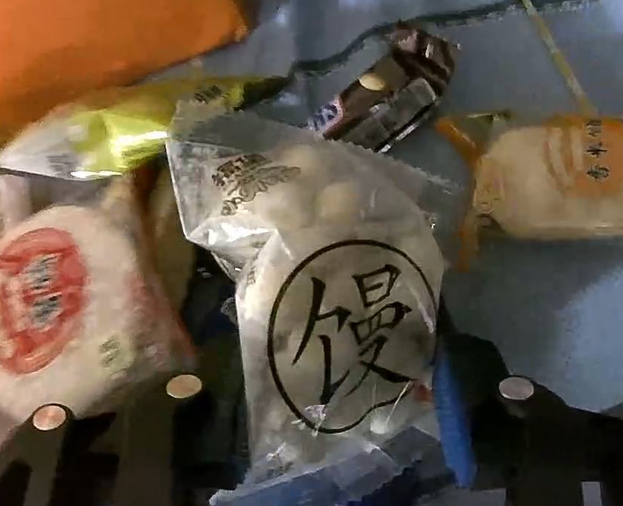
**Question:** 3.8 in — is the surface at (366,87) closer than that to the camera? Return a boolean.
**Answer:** False

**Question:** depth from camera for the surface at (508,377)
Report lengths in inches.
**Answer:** 3.3 in

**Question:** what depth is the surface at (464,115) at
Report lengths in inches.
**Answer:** 6.1 in

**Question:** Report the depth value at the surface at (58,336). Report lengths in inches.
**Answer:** 4.8 in

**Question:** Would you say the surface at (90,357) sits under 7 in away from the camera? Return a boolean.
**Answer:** True

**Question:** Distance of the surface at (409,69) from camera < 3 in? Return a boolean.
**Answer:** False

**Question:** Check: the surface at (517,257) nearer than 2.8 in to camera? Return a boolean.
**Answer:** False

